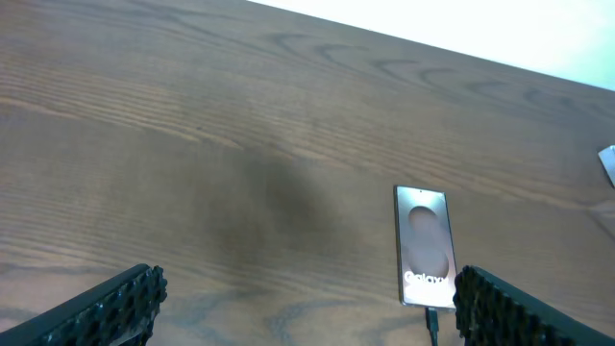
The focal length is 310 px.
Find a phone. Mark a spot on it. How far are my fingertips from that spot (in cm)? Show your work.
Where the fingertips would meet: at (306, 283), depth: about 9.5 cm
Phone: at (426, 254), depth: about 40.4 cm
Forward = object depth - fingertip depth = 40.4 - 9.5 = 30.9 cm
Right of the fingertips: about 15.2 cm
Down from the fingertips: about 7.1 cm
Total distance = sqrt(forward^2 + right^2 + down^2) = sqrt(30.9^2 + 15.2^2 + 7.1^2) = 35.2 cm
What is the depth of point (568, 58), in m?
0.659
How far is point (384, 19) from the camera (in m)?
0.625
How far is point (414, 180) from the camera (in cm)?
46.7
